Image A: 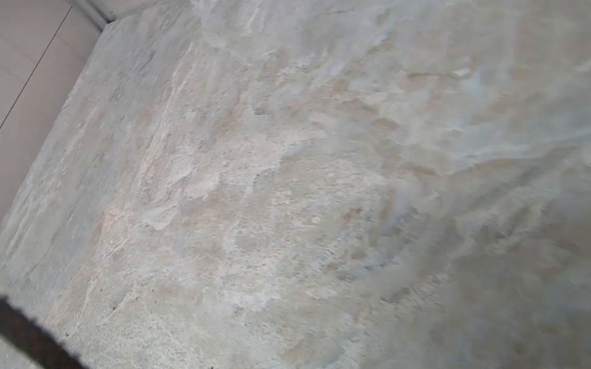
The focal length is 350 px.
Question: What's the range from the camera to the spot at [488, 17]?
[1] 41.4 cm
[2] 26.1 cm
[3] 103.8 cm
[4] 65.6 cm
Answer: [2] 26.1 cm

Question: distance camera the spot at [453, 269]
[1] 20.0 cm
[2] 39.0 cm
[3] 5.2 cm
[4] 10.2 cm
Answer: [1] 20.0 cm

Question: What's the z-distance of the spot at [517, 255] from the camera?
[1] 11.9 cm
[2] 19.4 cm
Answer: [2] 19.4 cm

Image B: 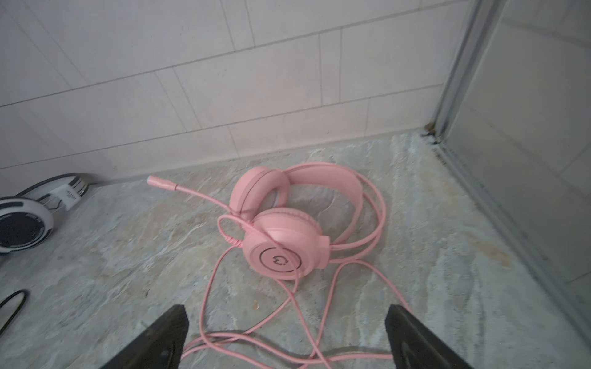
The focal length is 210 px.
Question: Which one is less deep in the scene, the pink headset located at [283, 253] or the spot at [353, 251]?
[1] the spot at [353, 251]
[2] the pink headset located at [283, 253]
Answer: [2] the pink headset located at [283, 253]

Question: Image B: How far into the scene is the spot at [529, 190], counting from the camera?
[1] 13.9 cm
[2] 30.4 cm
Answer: [2] 30.4 cm

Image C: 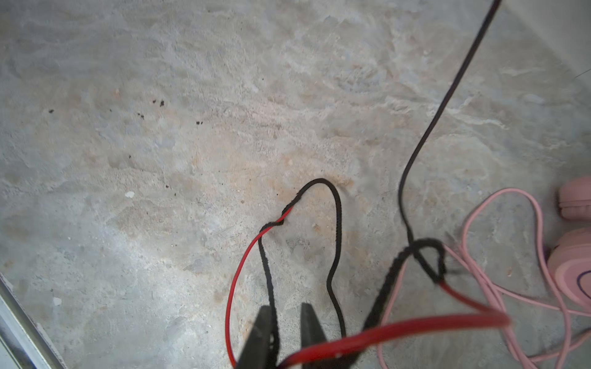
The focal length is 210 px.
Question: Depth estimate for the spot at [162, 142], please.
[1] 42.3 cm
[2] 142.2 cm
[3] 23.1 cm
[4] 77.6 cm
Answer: [3] 23.1 cm

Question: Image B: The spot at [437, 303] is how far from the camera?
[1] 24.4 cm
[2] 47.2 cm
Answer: [1] 24.4 cm

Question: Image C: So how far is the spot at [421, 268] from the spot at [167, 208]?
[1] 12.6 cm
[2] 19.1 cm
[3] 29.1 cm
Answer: [3] 29.1 cm

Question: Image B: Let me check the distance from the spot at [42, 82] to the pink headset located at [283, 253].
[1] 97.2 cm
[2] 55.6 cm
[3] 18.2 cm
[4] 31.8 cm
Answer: [2] 55.6 cm

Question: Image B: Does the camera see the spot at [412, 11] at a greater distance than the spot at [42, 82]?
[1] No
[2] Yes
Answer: [1] No

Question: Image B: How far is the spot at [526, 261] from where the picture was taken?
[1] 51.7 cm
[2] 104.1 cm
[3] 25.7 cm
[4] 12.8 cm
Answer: [3] 25.7 cm

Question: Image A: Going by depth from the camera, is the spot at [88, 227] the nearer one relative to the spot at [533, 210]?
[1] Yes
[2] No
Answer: [2] No

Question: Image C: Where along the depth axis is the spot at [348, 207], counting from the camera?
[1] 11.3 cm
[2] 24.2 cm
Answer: [2] 24.2 cm

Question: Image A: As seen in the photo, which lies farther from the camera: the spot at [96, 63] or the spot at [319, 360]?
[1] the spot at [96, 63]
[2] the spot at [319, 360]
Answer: [1] the spot at [96, 63]

